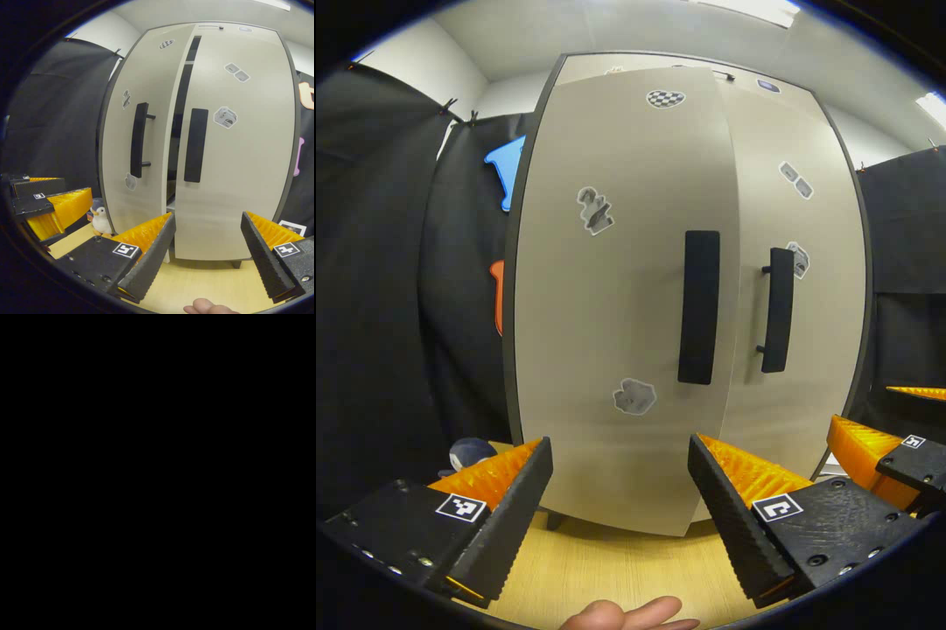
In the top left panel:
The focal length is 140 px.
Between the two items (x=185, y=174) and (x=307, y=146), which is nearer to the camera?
(x=185, y=174)

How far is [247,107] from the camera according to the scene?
7.59 inches

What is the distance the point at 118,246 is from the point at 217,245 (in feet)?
1.003

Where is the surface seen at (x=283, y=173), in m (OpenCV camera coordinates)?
(0.230, 0.034, 0.177)

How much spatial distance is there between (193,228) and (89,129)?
2.324 feet

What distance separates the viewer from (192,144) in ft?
0.750

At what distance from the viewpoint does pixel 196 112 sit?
0.721ft

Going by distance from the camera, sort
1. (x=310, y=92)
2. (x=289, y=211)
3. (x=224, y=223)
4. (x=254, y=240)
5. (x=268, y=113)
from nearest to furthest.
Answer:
(x=254, y=240) → (x=268, y=113) → (x=224, y=223) → (x=310, y=92) → (x=289, y=211)

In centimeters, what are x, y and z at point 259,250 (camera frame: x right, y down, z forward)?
(6.4, 7.9, 5.7)

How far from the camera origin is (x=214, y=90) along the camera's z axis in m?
0.208

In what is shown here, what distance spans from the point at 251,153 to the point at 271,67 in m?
0.227

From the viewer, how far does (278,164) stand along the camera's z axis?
181mm

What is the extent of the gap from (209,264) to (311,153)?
92.8 cm

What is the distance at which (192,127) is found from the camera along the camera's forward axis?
0.737 ft

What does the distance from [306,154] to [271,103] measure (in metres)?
0.752

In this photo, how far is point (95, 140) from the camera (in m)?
0.720

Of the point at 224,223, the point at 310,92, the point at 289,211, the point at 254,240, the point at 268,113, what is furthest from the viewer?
the point at 289,211

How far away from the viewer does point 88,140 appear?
717 millimetres

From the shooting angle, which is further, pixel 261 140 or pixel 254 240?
pixel 261 140

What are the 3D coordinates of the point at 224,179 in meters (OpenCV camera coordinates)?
(0.120, 0.048, 0.224)

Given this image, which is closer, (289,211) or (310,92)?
(310,92)

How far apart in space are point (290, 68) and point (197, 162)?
0.320 m

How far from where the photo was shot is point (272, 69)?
15.5 centimetres
